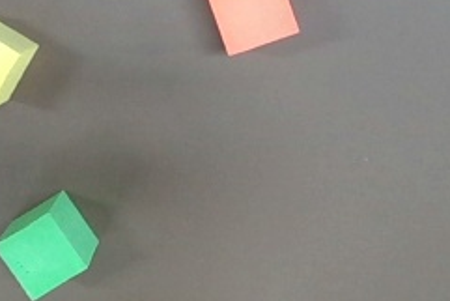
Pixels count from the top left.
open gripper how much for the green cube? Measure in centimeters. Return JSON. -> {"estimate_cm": 7.6}
